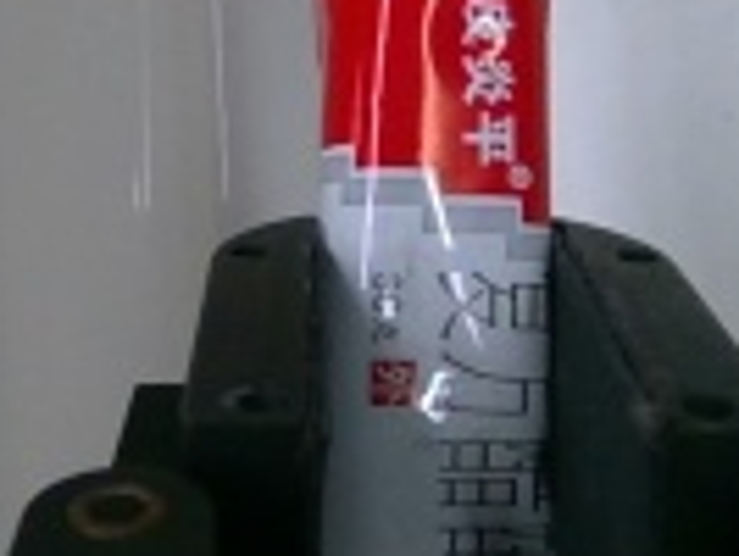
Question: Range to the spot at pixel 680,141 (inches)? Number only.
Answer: 8.5

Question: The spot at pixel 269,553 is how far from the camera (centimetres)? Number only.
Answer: 7.2

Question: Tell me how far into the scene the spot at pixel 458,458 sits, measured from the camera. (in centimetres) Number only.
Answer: 8.3

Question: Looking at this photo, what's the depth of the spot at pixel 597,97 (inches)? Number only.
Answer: 8.5

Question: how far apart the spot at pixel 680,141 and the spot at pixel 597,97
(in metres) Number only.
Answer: 0.016

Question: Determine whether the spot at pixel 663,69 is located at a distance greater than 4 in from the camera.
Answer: Yep.

